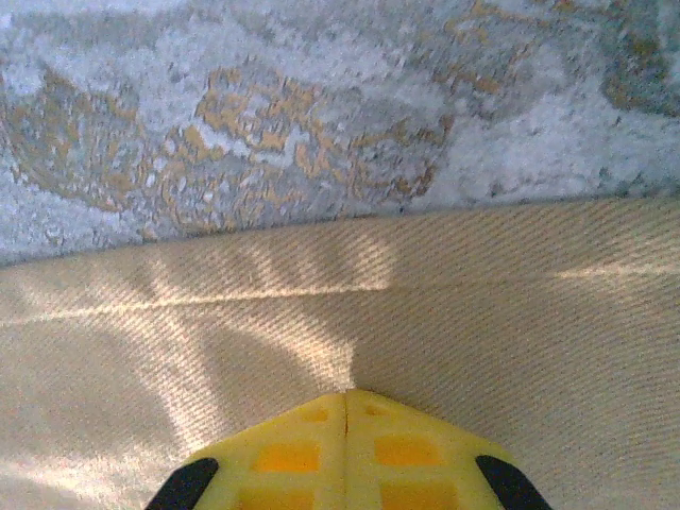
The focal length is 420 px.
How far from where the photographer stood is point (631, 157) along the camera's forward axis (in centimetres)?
7.1

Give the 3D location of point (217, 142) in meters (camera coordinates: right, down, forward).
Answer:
(-0.025, -0.023, 0.085)

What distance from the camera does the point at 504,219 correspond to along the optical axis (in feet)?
0.257

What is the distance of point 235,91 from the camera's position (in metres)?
0.081

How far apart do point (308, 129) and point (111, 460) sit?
0.109 m

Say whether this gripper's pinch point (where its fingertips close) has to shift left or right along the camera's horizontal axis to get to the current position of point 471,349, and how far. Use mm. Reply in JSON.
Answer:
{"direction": "right", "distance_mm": 26}

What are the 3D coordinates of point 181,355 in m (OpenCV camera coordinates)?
(-0.040, 0.025, 0.102)

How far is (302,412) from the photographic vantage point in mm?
80

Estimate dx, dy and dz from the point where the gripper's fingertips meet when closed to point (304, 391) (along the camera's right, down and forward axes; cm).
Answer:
(-1.0, -0.3, 0.5)

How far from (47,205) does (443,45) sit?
0.308ft

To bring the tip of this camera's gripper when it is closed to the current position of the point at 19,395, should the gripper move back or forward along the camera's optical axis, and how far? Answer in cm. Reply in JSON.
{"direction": "forward", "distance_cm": 2.4}

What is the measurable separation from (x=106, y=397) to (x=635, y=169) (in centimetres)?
13.2

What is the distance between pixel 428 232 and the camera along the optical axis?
0.082 metres

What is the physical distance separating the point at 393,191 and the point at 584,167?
0.112 ft

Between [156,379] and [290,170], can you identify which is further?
[156,379]

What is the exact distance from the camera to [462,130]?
75mm

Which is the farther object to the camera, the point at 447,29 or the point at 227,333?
the point at 227,333

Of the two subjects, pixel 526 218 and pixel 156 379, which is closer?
pixel 526 218

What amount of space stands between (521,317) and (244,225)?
0.197 feet

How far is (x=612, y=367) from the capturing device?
8.3cm

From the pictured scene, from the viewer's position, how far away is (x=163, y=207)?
0.091 metres

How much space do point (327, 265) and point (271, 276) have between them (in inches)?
0.52

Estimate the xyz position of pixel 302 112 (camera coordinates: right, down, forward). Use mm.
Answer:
(-8, -28, 80)

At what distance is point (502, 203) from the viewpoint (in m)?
0.078

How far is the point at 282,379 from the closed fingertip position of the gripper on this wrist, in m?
0.017
